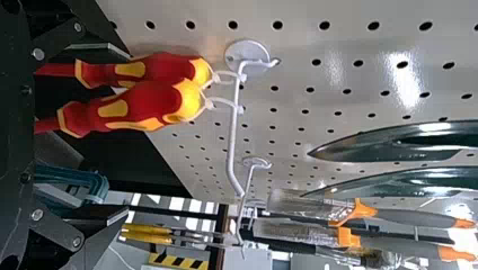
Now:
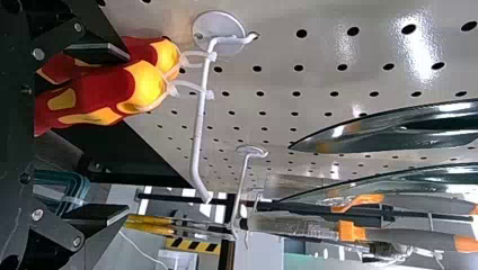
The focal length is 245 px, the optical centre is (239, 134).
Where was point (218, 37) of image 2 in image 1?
[246, 61]
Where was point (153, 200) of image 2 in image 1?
[140, 213]
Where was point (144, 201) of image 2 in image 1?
[130, 213]
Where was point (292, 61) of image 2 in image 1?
[305, 84]
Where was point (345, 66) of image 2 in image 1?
[349, 91]
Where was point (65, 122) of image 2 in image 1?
[111, 127]
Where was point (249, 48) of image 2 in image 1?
[272, 71]
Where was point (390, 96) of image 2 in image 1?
[385, 118]
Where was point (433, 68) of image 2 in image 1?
[421, 96]
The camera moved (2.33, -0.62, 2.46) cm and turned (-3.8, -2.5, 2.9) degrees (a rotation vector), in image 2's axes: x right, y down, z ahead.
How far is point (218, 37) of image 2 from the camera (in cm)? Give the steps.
In image 1: (246, 61)
Lens distortion: small
With the camera's turn undone = (246, 61) rotated by (3.8, 2.5, -2.9) degrees = (253, 42)
Shift in x = 253 − 218 = 35 px
Pixels from centre = 253 − 239 = 14 px
Depth = (focal length × move right − pixels from centre × move ahead) ÷ shift = (245 × 2.33 − 14 × 2.46) ÷ 35 = (570.85 − 34.44) ÷ 35 = 536.41 ÷ 35 = 15.3 cm
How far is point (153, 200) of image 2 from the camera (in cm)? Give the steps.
In image 1: (140, 213)
Lens distortion: small
With the camera's turn undone = (140, 213) rotated by (3.8, 2.5, -2.9) degrees = (158, 199)
Shift in x = 158 − 153 = 5 px, too small to triangulate
Estimated depth ≈ 215.9 cm
